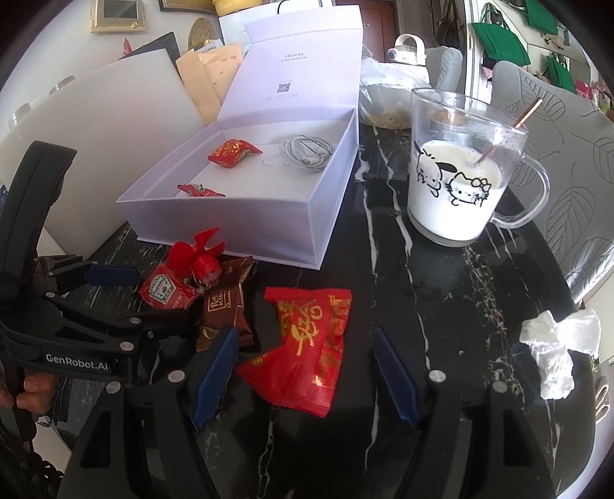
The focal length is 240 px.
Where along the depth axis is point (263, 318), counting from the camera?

15.3 centimeters from the camera.

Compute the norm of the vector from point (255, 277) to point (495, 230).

It comes to 22.6 centimeters.

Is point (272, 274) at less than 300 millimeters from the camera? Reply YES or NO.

YES

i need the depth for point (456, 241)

Somewhere near 15.6 centimeters.

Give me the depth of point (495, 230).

Maybe 17.3 centimeters.

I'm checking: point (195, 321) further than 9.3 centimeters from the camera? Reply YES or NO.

YES

